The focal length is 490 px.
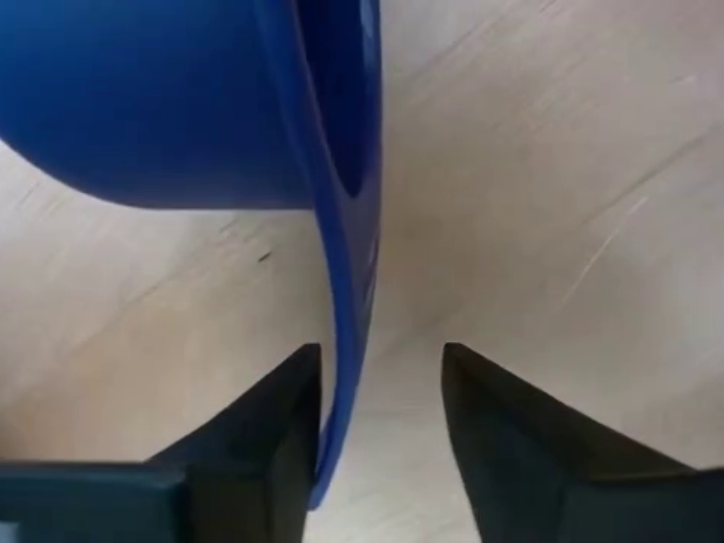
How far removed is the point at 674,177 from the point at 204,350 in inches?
4.55

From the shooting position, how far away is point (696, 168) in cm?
11.1

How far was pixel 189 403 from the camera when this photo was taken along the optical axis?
4.79 inches

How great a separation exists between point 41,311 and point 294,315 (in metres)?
0.063

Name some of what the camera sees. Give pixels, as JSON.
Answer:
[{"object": "dark blue cup", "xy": [150, 104]}]

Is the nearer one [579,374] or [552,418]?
[552,418]

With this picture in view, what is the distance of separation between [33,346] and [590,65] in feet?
0.475

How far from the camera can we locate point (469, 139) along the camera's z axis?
10.8 centimetres

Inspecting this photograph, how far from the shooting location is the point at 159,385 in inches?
4.73

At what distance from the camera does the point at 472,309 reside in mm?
118

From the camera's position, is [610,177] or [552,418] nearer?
[552,418]

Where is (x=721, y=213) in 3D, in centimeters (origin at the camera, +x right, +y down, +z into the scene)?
(8.1, -1.3, 11.4)

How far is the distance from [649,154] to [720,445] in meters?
0.076

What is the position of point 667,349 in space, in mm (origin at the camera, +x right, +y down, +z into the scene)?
(73, 19, 121)

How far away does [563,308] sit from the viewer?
11.8 cm

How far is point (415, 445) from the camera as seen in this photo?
0.126 m

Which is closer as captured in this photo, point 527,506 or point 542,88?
point 527,506

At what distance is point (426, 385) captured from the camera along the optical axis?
122 mm
